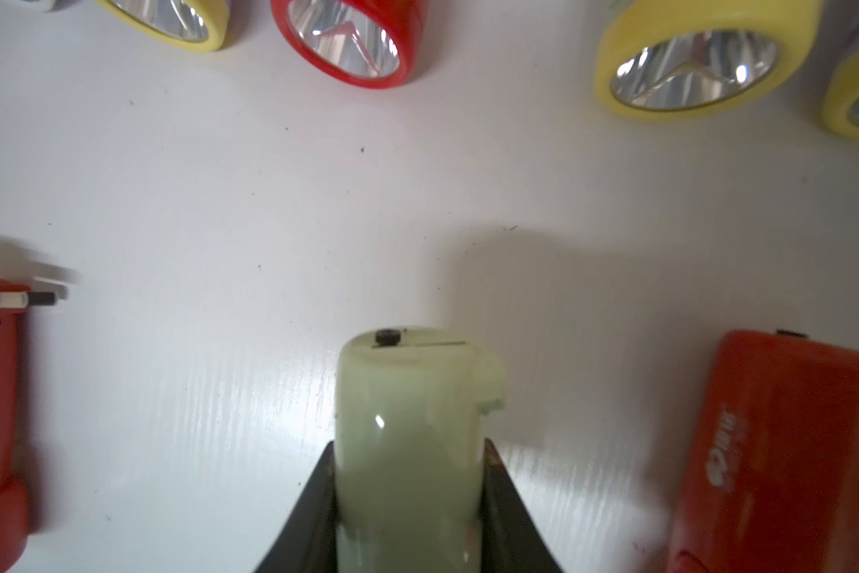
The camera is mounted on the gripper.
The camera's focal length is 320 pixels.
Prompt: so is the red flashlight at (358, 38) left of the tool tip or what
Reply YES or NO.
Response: YES

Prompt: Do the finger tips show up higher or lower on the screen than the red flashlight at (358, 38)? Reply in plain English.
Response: The finger tips are lower in the frame.

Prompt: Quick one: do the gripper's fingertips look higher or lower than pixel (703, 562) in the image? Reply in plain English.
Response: The gripper's fingertips are higher in the image.

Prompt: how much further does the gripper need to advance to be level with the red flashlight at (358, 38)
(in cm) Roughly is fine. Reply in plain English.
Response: The red flashlight at (358, 38): 7 cm.

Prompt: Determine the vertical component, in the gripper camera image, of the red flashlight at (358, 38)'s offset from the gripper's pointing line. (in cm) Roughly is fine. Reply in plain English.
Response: 11 cm up.

